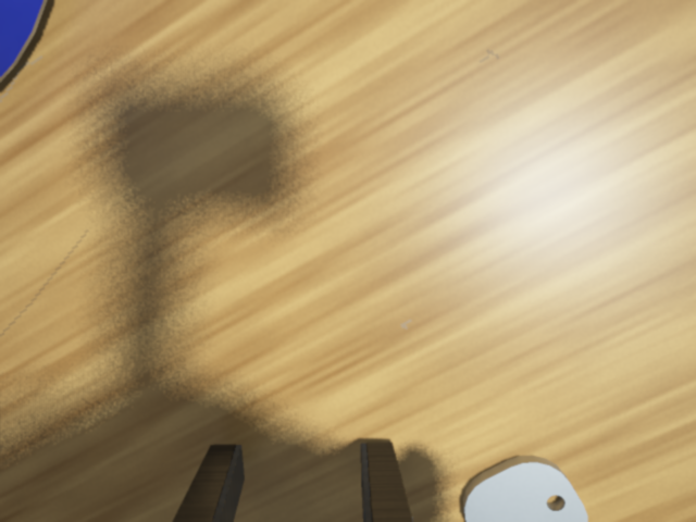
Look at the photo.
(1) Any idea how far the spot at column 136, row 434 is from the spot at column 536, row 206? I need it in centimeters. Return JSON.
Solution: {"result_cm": 11}
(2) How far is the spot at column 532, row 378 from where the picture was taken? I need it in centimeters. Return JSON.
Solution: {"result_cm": 11}
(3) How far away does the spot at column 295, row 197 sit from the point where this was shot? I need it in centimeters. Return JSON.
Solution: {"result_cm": 10}
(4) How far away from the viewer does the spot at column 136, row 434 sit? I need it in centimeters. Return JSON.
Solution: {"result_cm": 12}
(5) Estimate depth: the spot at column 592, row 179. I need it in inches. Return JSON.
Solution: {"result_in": 4}
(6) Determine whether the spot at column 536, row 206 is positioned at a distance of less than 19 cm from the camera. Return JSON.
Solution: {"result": true}
